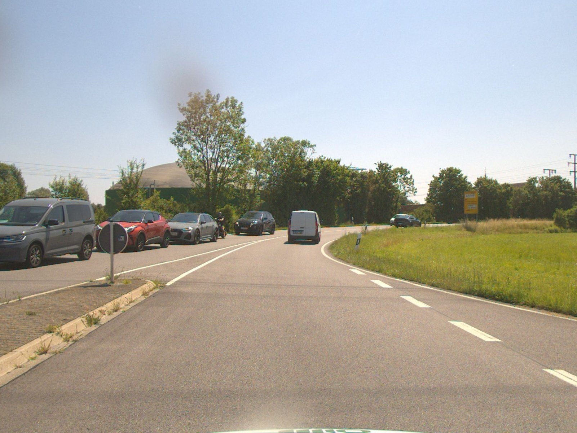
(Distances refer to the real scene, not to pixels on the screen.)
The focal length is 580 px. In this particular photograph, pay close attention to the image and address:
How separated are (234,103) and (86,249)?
98.2 feet

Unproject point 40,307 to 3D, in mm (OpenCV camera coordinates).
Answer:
(-3772, 1314, 8884)

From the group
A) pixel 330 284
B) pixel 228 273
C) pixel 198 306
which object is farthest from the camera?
pixel 228 273

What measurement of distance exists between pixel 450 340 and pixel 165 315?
163 inches

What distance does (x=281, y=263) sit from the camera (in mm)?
19428

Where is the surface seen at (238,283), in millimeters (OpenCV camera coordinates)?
(-1117, 1444, 13171)

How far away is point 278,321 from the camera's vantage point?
8675 millimetres

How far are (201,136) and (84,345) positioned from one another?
124 ft

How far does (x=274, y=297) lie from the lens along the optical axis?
11221mm

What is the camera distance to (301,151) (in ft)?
207

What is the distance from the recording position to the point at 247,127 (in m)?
47.0

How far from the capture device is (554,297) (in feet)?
35.6

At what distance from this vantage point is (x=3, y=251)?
14533 mm

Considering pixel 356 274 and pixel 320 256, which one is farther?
pixel 320 256

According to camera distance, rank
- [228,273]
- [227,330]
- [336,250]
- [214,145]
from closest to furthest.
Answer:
[227,330]
[228,273]
[336,250]
[214,145]

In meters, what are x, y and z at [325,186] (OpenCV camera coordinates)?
(4.18, -3.22, 65.38)

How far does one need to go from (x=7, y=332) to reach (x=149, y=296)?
3798 millimetres

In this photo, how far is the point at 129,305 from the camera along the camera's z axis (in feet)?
32.0

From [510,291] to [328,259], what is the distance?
10022 mm

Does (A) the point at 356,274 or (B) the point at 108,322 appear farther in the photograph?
(A) the point at 356,274

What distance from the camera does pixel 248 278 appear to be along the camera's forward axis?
14.4 m

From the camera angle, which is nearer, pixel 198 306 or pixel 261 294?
pixel 198 306

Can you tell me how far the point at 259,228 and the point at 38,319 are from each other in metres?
32.2
